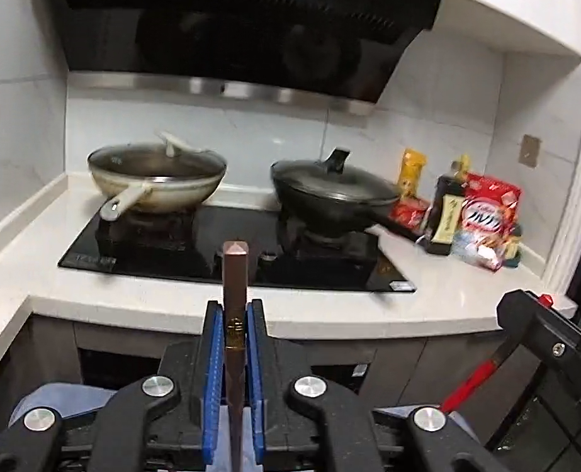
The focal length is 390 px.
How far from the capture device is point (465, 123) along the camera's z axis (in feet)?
4.040

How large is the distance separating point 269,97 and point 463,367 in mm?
873

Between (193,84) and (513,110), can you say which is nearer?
(193,84)

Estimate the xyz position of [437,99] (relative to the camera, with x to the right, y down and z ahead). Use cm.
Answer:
(50.6, -44.1, 117.8)

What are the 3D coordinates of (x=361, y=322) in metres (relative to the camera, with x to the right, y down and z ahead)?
(0.135, 0.161, 0.704)

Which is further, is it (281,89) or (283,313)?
(281,89)

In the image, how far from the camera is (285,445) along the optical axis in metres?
0.070

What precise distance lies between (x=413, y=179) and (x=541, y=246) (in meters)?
0.482

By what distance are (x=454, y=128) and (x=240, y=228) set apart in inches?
32.29

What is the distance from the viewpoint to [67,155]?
102.3 centimetres

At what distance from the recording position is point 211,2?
77.0cm

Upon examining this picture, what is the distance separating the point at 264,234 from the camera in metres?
0.984

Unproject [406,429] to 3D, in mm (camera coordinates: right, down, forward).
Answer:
(25, 40, 71)

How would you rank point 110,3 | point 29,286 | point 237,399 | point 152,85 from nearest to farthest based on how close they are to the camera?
point 237,399, point 29,286, point 110,3, point 152,85

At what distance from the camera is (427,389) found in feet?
2.822

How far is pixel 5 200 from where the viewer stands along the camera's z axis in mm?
675

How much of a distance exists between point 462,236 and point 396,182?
319mm

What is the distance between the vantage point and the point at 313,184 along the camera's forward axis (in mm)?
830

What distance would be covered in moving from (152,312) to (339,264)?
45.1 cm

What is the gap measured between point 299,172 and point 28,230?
0.656 meters

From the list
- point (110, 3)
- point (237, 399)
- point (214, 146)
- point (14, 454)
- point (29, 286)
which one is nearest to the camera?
point (14, 454)

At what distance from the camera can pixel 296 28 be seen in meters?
0.855

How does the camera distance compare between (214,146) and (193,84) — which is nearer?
(193,84)
